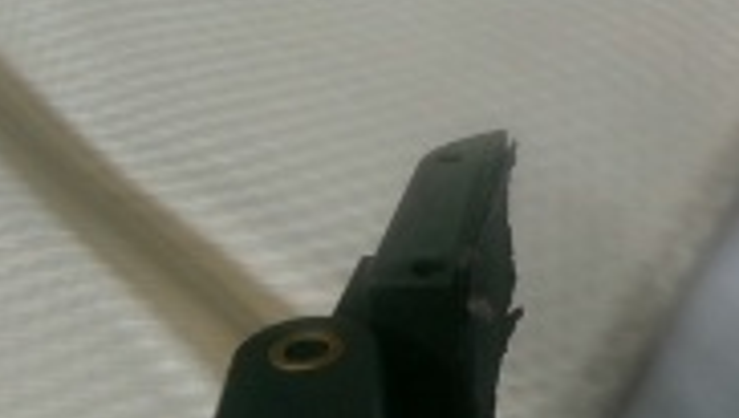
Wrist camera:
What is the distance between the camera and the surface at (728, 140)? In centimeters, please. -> Approximately 14.5 centimeters.
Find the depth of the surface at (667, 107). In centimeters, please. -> That's 15.0 centimeters.
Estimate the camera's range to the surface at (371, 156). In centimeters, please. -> Roughly 16.5 centimeters.
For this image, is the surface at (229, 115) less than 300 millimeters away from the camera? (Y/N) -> Y
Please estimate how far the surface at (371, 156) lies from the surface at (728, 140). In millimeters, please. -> My estimate is 64 millimeters.
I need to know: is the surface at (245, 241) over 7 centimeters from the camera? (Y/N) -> Y
